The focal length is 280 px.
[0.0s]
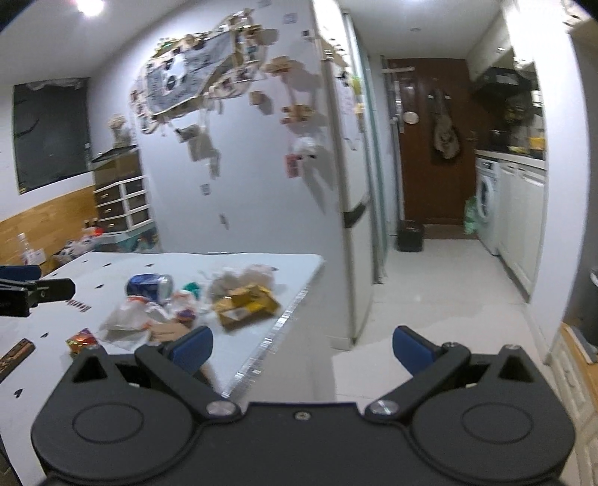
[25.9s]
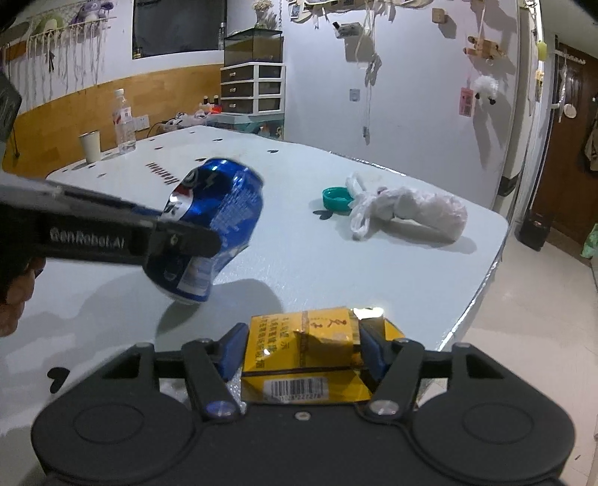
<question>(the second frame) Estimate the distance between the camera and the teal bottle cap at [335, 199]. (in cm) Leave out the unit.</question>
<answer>35</answer>
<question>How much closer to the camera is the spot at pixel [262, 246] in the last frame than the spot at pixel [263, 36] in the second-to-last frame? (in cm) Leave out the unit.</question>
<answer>61</answer>
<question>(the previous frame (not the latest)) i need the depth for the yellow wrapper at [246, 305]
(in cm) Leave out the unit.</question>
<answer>42</answer>
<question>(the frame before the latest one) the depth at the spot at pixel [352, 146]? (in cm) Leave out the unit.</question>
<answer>116</answer>
